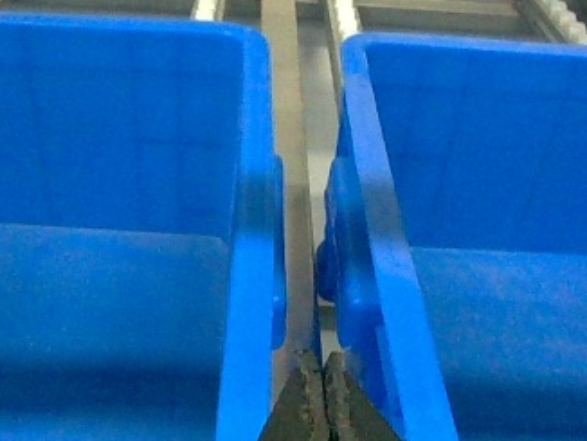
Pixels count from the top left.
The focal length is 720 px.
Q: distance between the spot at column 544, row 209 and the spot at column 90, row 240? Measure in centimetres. ~31.0 cm
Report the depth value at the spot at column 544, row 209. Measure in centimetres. It's roughly 50.2 cm from the lens.
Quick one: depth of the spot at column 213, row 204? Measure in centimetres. The depth is 48.2 cm.
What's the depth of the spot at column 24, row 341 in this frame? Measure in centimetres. It's roughly 42.6 cm from the lens.
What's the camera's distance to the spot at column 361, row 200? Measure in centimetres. I'd estimate 30.8 cm.
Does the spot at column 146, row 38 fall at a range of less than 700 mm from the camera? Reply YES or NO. YES
